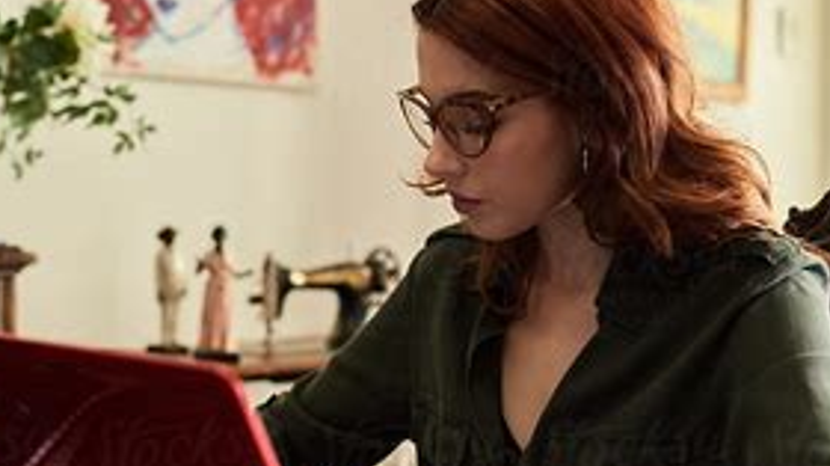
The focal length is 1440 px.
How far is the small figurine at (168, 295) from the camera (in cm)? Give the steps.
Opposite edges: (168, 224), (172, 350)
True size ≈ 27.0 cm
Size in the image = sqrt((172 - 168)^2 + (350 - 224)^2) = 126 px
Depth = focal length * true size / size in the image = 1440 * 27.0 / 126 = 308.6 cm
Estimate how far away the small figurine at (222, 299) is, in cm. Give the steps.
Opposite edges: (226, 231), (197, 348)
True size ≈ 26.0 cm
Size in the image = sqrt((226 - 197)^2 + (348 - 231)^2) = 121 px
Depth = focal length * true size / size in the image = 1440 * 26.0 / 121 = 309.4 cm
